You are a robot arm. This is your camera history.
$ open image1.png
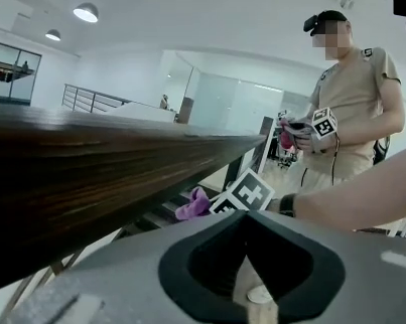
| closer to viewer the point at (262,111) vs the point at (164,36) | The point at (164,36). |
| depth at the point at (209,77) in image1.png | 3.84 m. |
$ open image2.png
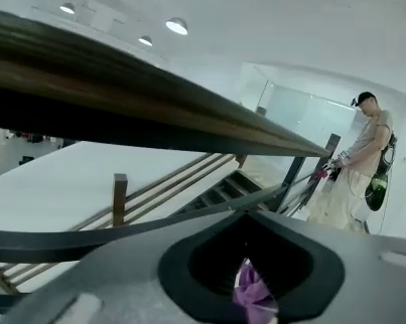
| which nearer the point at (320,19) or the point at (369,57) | The point at (369,57). |
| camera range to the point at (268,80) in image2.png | 3.66 m. |
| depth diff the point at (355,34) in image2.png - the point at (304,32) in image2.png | -0.55 m. |
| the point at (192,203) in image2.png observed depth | 2.38 m. |
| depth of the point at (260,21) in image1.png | 1.45 m. |
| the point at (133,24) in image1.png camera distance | 2.52 m. |
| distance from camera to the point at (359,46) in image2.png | 0.90 m. |
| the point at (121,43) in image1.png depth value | 2.79 m. |
